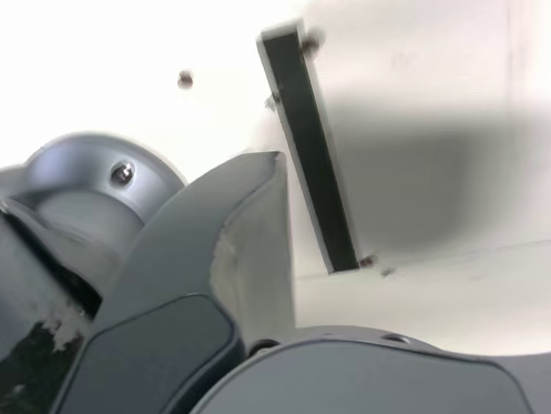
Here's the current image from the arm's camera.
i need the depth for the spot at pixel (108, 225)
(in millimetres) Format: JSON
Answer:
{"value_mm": 218}
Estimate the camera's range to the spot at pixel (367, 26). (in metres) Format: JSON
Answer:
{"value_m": 0.192}
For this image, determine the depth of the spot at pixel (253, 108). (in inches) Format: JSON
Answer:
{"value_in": 8.6}
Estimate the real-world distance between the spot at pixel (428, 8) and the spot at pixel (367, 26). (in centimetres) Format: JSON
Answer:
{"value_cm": 2.7}
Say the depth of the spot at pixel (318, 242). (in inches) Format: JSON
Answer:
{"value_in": 10.4}
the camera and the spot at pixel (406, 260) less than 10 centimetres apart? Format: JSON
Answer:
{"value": false}
